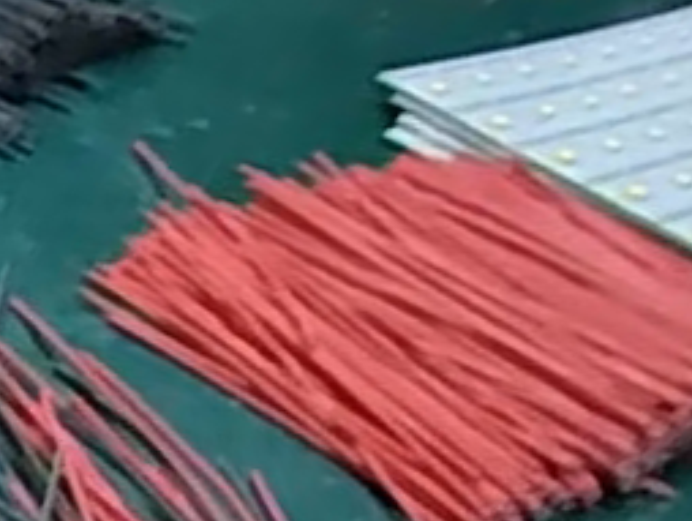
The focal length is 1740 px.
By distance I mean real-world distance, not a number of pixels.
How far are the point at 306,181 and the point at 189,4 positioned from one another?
0.462 ft

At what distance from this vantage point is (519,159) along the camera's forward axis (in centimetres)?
47.0

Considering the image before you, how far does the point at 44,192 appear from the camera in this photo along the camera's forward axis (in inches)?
17.06

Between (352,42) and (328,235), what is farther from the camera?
(352,42)

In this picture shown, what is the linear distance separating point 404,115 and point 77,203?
0.350ft

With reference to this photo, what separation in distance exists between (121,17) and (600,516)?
0.789ft

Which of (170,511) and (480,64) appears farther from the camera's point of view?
(480,64)

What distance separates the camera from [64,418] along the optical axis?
0.338m

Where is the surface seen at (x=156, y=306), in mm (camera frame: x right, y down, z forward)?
(-42, 10, 384)

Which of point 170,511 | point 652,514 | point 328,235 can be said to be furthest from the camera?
point 328,235

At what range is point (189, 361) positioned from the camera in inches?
14.65

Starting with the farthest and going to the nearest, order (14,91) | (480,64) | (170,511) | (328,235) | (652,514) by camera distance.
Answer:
1. (480,64)
2. (14,91)
3. (328,235)
4. (652,514)
5. (170,511)

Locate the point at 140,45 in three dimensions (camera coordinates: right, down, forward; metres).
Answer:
(-0.061, -0.064, 0.519)

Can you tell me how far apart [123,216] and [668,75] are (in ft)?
0.676

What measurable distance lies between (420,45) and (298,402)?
0.208 m

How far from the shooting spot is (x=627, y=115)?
20.24 inches

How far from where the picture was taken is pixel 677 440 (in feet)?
1.176

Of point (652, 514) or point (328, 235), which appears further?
point (328, 235)

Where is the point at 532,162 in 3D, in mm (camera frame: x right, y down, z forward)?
(49, -26, 466)

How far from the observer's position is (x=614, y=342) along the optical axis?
0.381 m

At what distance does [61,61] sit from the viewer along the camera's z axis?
1.618 feet

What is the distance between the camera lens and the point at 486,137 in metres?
0.485

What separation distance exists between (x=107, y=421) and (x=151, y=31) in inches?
8.34
